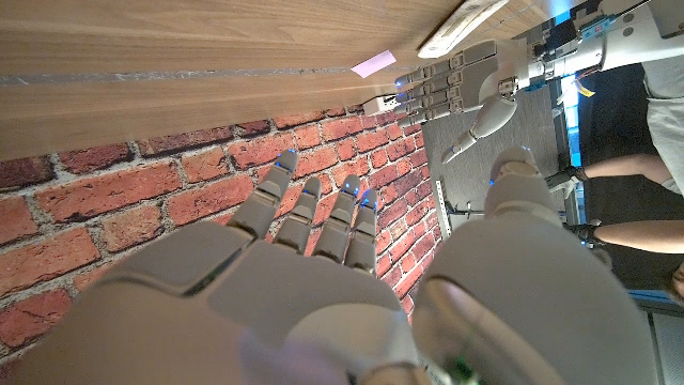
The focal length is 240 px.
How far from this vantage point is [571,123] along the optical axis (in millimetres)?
1521

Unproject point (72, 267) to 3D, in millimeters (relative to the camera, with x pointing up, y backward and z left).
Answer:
(-101, -388, 447)

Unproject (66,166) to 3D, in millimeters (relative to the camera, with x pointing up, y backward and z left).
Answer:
(52, -391, 460)

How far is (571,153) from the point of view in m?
1.56

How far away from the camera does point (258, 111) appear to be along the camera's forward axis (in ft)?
1.73

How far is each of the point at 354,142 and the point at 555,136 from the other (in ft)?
5.18

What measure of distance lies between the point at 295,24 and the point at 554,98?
1959mm

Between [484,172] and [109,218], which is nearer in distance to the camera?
[109,218]

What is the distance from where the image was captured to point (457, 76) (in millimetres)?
404

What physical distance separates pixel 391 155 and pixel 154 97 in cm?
78.2

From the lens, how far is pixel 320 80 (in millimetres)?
464

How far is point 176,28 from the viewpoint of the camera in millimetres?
207

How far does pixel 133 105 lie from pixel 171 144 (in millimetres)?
192

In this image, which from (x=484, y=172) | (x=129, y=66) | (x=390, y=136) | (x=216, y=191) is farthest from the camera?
(x=484, y=172)

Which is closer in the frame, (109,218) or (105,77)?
(105,77)

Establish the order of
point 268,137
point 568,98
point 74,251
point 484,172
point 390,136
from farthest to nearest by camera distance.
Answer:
point 484,172
point 568,98
point 390,136
point 268,137
point 74,251

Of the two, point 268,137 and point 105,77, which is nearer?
point 105,77

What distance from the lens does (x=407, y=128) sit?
1.05m

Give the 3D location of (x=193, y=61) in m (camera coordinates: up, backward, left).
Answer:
(0.142, -0.262, 0.168)

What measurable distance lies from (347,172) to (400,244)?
1.186 ft

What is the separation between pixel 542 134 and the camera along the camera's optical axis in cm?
162.8

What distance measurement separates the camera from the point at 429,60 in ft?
1.93

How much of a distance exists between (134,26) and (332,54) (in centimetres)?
24.1
